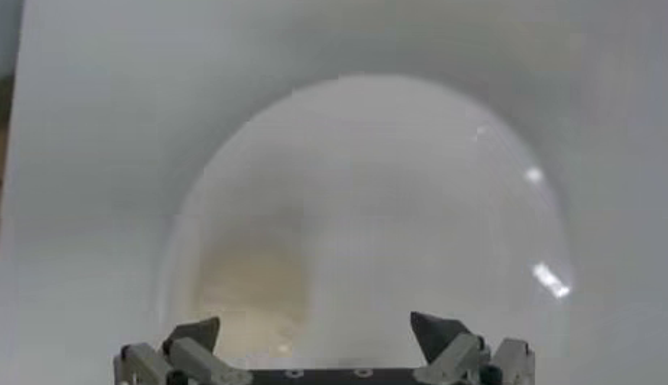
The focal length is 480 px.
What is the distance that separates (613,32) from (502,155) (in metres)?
0.16

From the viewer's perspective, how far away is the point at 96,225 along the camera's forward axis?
1.001 ft

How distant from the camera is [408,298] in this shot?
0.37 meters

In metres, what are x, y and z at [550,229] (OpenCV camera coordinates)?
(0.165, 0.029, 0.378)

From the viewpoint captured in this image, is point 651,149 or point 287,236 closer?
point 287,236

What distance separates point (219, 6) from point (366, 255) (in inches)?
8.06

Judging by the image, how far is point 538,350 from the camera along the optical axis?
1.299ft

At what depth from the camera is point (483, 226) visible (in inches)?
14.93

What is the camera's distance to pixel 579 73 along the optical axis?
41.0cm

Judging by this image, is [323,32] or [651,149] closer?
[323,32]

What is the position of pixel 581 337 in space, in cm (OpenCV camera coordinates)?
(21.1, 12.5, 41.7)

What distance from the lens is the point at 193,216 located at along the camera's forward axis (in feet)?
1.02

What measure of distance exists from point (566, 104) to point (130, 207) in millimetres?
349

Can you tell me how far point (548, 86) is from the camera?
402mm

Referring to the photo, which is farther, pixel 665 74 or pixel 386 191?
pixel 665 74

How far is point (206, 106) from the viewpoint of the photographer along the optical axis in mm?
325

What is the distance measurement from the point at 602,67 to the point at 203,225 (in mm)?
349

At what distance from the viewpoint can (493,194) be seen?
14.74 inches

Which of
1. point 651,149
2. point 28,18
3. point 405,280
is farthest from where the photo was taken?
point 651,149

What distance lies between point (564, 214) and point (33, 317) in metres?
0.41

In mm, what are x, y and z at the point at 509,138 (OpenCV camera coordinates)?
(128, -39, 363)

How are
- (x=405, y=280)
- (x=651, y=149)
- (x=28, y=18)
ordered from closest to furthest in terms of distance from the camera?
(x=28, y=18), (x=405, y=280), (x=651, y=149)

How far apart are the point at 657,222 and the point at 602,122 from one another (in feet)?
0.34
